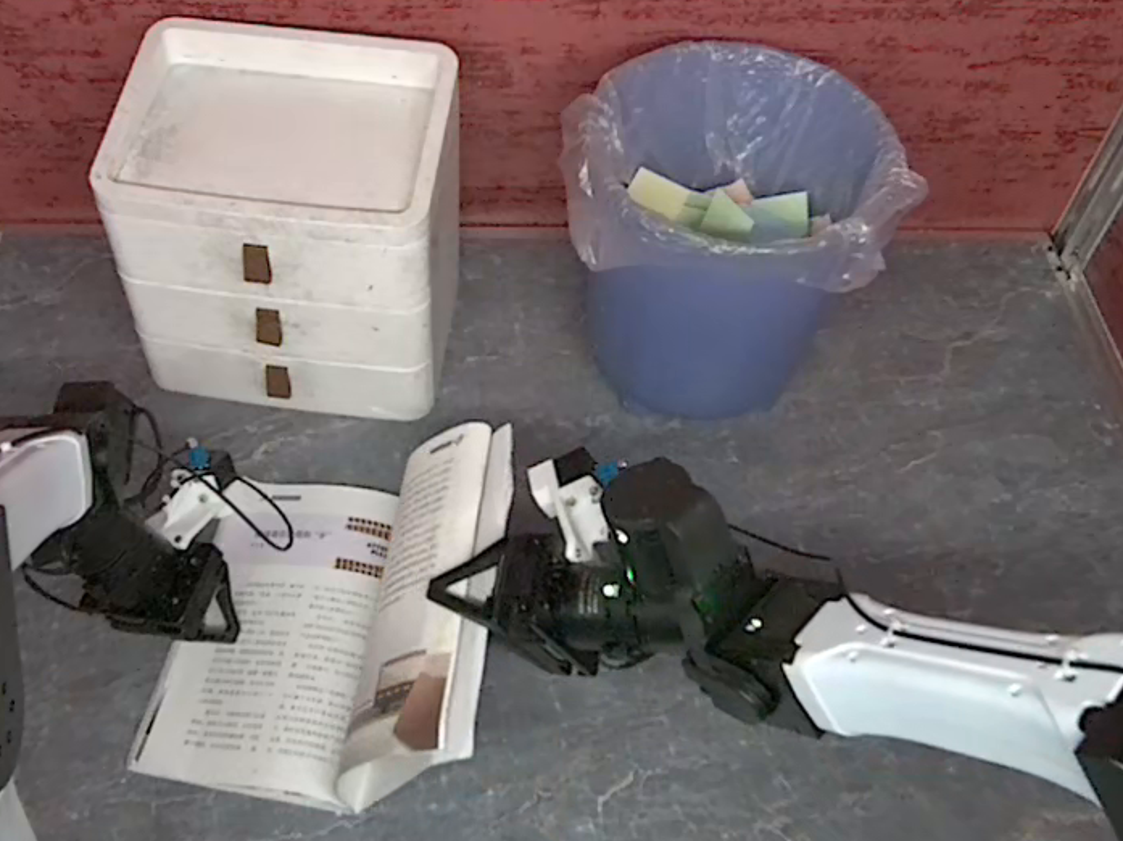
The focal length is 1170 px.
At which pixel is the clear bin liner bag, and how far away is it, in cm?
(683, 115), 100.6 cm
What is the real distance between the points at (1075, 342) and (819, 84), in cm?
42.9
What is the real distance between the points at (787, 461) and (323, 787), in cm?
50.3
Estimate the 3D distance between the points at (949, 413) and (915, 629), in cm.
55.7
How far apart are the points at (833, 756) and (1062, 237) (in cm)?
67.2
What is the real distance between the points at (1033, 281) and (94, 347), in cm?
95.3
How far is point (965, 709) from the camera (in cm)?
54.8
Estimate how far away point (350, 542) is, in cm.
97.3
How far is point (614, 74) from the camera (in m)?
0.965
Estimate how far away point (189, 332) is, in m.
1.013
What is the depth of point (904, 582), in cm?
98.8
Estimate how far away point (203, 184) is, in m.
0.934
